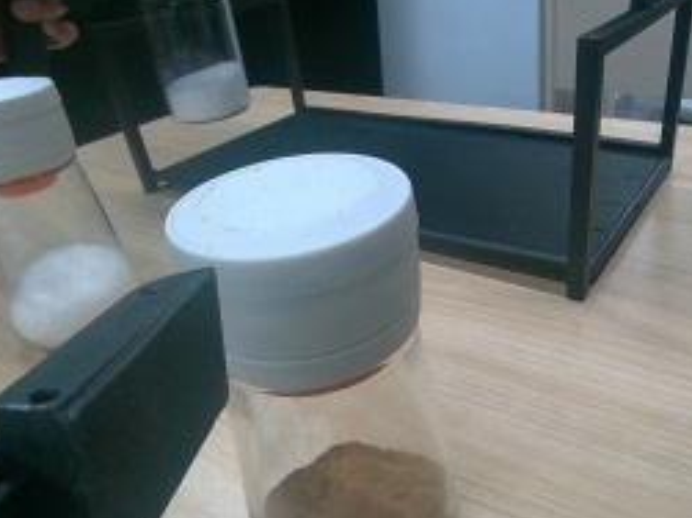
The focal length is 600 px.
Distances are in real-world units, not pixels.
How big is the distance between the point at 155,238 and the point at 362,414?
1.380 feet

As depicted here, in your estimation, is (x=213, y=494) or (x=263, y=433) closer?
(x=263, y=433)

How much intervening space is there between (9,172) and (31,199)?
0.019m

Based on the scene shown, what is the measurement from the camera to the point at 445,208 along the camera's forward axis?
1.519 ft

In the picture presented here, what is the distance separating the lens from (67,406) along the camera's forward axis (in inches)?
2.48

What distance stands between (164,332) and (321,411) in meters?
0.074

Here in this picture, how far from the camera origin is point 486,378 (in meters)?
0.314

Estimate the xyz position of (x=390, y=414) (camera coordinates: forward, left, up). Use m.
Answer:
(0.152, -0.011, -0.039)

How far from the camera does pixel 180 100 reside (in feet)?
1.614

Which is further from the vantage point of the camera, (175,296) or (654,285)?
(654,285)

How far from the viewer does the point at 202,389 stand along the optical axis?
0.296 feet

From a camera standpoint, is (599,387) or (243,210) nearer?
(243,210)

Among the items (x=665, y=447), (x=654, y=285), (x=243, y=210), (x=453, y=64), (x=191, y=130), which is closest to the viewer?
(x=243, y=210)

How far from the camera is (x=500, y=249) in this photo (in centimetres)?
39.9

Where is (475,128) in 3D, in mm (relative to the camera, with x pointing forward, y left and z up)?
(623, -138, 139)

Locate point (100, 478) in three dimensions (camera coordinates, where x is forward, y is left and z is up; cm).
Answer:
(6.7, 2.5, -2.3)

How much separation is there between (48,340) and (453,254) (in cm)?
25.6

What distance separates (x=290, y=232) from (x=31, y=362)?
332mm

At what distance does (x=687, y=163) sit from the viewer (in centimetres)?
51.3

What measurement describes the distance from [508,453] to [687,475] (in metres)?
0.077

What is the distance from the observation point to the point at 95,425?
6.6 centimetres

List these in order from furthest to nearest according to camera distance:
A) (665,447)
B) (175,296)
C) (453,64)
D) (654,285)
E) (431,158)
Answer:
1. (453,64)
2. (431,158)
3. (654,285)
4. (665,447)
5. (175,296)

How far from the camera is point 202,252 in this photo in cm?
12.5
